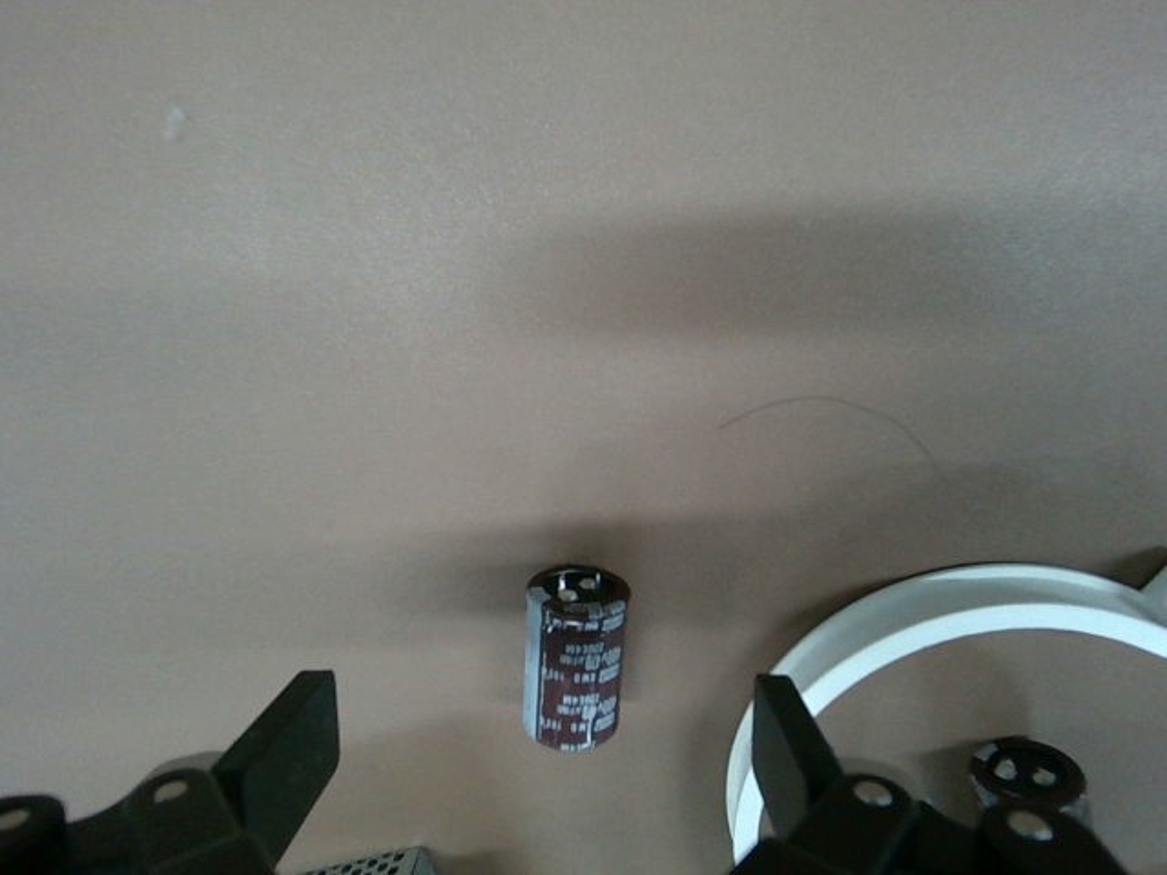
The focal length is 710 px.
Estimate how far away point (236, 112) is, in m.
0.19
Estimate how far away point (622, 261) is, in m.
0.20
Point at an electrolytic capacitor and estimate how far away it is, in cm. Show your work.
Position in the image: (575, 660)
Edges: (568, 752), (580, 566)
Size in pixels = √((580 - 568)² + (752 - 566)²) = 186 px
Real size ≈ 5.3 cm
Distance = focal length × real size / size in pixels = 710 × 5.3 / 186 = 20.2 cm
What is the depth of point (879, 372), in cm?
19.9
